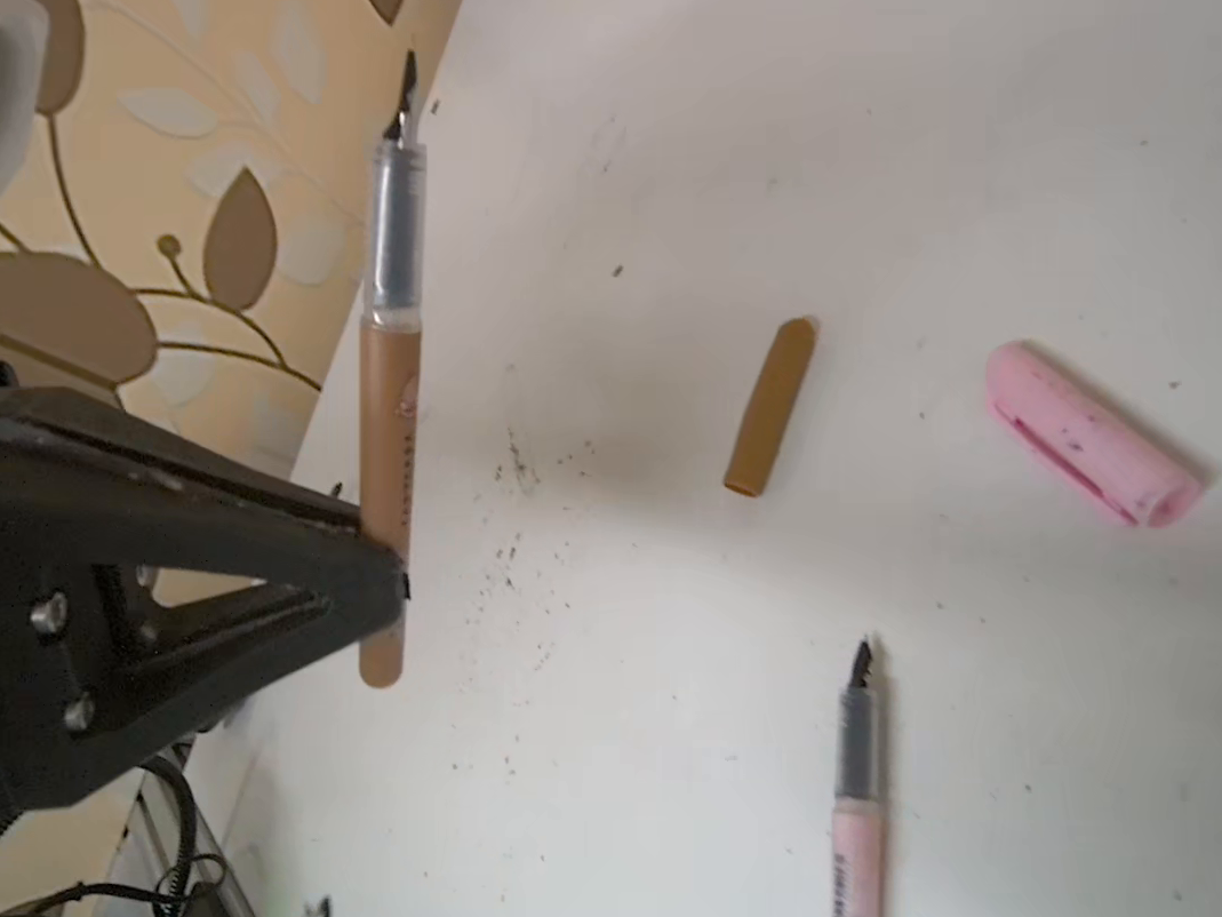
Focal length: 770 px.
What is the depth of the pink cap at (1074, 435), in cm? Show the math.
Real span ≈ 5.7 cm
Edges: (987, 367), (1179, 516)
Apparent span = √((1179 - 987)² + (516 - 367)²) = 243 px
Depth = focal length × real span / apparent span = 770 × 5.7 / 243 = 18.1 cm
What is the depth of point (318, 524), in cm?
16.2
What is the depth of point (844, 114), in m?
0.289
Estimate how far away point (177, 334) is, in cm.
64.1
